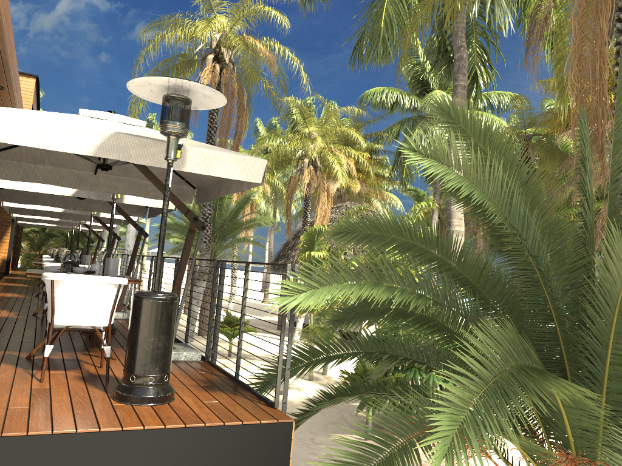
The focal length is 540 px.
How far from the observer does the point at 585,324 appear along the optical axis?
422 centimetres

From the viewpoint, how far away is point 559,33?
8.89m

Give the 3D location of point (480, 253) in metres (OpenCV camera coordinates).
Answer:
(1.48, 0.27, 4.70)

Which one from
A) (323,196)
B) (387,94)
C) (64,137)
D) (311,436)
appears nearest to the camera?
(64,137)

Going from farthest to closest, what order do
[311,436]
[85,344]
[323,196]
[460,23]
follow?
1. [323,196]
2. [460,23]
3. [311,436]
4. [85,344]

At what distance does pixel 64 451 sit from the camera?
286 centimetres

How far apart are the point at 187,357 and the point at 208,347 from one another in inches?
8.6

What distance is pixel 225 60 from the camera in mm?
19253

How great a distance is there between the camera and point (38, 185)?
22.5 ft

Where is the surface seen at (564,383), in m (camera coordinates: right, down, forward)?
(1.36, 0.86, 2.89)

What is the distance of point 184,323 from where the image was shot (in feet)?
78.3

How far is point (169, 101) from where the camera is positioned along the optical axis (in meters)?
3.82

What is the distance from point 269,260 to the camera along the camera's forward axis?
4603 centimetres

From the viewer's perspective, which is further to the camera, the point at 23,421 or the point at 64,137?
the point at 64,137

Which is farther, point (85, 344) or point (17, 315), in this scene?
point (17, 315)

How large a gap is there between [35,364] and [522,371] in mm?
3745

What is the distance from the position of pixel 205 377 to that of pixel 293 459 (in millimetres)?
4138

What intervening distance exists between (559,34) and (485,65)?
477cm

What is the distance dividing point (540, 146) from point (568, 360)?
15766 millimetres

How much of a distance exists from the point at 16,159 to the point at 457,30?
978 cm

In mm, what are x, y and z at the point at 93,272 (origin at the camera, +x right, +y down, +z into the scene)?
(-1937, 441, 4804)

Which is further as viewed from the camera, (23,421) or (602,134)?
(602,134)

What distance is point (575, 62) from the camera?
233 inches
